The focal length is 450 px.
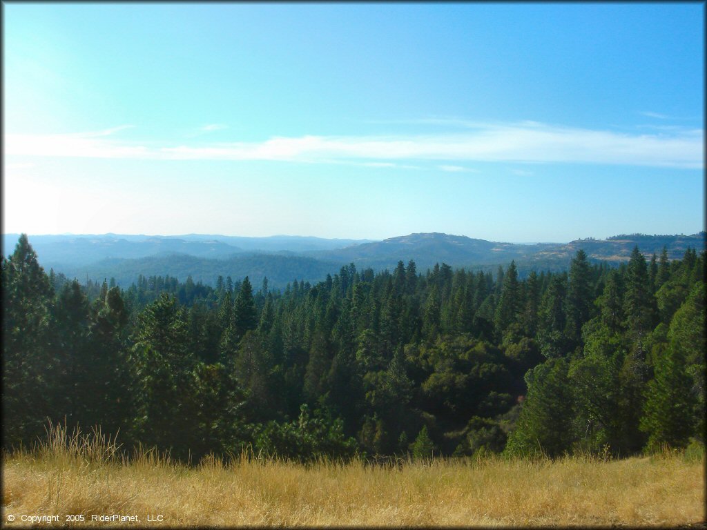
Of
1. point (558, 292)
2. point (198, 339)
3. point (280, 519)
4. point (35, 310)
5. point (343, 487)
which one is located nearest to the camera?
point (280, 519)

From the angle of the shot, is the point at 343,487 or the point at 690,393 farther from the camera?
the point at 690,393

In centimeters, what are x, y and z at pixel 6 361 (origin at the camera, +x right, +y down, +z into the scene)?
(-1170, 327, 1516)

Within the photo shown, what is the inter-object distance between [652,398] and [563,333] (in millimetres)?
34818

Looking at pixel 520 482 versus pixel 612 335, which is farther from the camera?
pixel 612 335

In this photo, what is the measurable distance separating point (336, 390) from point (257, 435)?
77.8ft

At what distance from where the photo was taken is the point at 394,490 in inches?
226

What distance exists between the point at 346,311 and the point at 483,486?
60.7m

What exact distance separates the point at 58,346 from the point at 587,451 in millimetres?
18218

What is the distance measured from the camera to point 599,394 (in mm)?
25734

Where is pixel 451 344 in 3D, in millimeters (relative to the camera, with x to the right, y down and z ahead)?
(11728, 9506, 53562)

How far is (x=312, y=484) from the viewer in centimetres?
591

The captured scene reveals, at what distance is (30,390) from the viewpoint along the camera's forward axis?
16234mm

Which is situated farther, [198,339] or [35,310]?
[198,339]

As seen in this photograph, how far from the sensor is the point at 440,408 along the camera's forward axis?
4544 centimetres

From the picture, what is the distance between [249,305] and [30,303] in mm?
33065

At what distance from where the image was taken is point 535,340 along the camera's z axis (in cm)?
5544

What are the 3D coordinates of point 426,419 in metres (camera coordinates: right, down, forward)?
(6.77, 14.40, 41.75)

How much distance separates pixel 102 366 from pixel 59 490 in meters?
14.8

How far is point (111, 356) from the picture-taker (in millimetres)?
18406

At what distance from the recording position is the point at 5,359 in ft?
48.1

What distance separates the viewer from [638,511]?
5047 millimetres

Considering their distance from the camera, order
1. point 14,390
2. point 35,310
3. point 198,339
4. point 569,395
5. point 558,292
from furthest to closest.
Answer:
point 558,292, point 198,339, point 569,395, point 35,310, point 14,390
